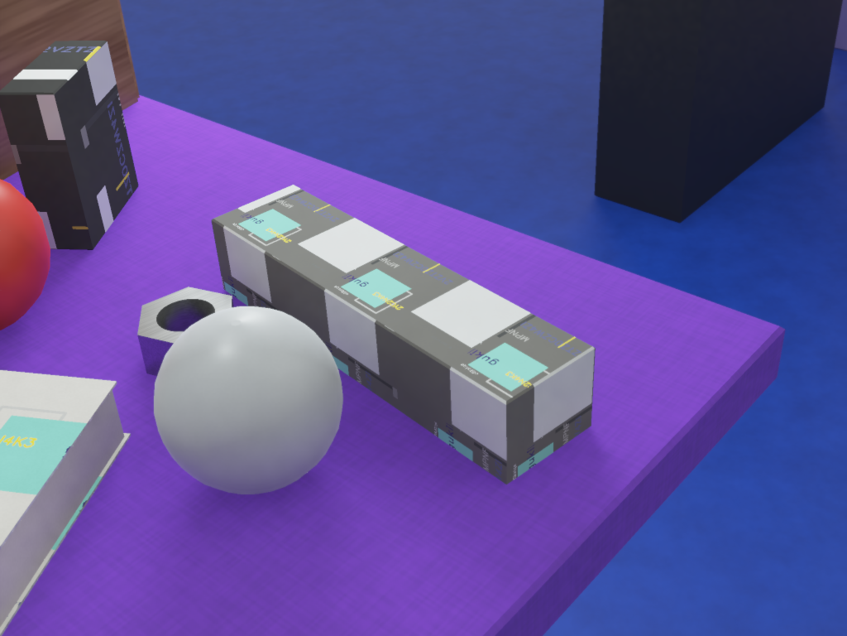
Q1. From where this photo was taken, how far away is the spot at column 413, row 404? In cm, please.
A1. About 41.8 cm

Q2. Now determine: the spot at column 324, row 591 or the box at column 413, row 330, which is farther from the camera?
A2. The box at column 413, row 330

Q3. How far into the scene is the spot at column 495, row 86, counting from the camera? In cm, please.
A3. About 253.5 cm

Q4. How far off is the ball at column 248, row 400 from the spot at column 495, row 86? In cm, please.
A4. About 226.6 cm

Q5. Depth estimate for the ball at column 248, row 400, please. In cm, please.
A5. About 35.3 cm

